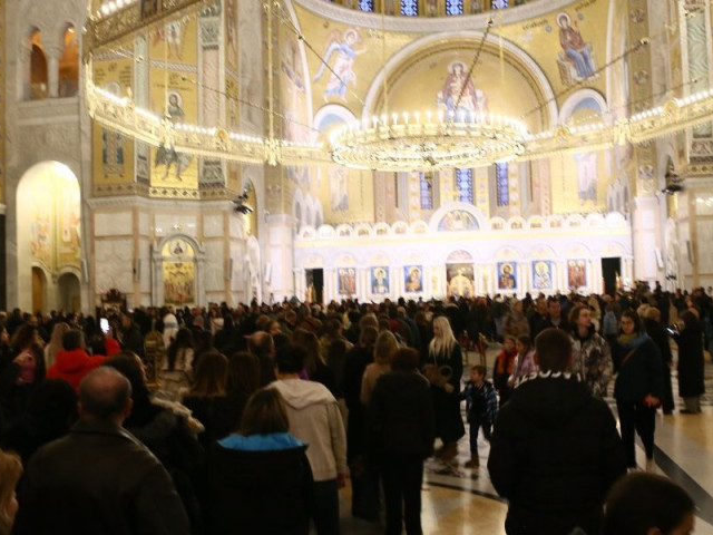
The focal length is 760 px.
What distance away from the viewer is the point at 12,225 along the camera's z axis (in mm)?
21494

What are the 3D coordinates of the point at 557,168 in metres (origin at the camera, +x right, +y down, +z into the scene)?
(9.89, -4.85, 36.97)

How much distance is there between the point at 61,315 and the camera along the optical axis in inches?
563

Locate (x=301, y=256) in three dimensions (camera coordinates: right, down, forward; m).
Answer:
(-2.27, -0.44, 31.56)

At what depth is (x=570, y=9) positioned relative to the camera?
3540cm

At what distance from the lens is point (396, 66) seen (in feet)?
128

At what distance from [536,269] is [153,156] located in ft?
51.0

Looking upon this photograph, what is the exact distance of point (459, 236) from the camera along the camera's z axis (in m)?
30.8

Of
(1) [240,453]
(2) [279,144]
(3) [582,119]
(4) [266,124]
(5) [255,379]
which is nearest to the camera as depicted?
(1) [240,453]

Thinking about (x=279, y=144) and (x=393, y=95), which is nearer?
(x=279, y=144)

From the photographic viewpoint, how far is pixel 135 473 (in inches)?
107

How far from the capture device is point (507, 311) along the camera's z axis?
61.6ft

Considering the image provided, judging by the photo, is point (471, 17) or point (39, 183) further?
point (471, 17)

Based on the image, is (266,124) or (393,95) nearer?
(266,124)

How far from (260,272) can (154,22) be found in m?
20.1

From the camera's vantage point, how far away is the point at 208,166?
23.1 metres

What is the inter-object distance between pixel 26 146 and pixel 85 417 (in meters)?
21.2

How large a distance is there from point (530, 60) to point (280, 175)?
52.2ft

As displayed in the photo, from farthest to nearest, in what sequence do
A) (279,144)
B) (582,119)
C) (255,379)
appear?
1. (582,119)
2. (279,144)
3. (255,379)

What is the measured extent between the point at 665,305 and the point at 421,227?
16.5m

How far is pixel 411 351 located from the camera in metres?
4.93

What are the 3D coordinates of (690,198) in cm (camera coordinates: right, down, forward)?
(914, -188, 2046)

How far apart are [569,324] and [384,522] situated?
4.93 metres
